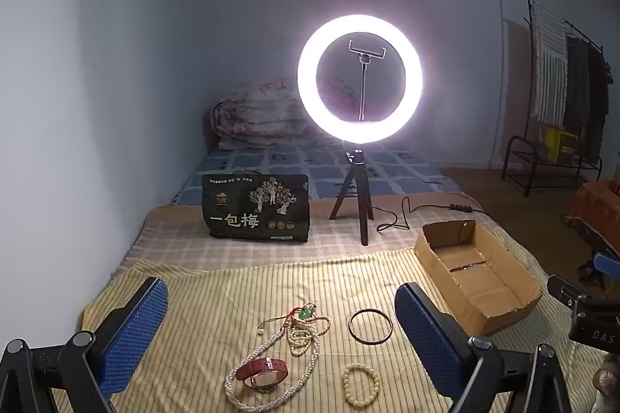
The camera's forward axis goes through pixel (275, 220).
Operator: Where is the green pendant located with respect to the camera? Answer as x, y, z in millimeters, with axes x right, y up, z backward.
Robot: 44, -181, -419
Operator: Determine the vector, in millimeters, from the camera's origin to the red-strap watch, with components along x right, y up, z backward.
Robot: -19, -207, -289
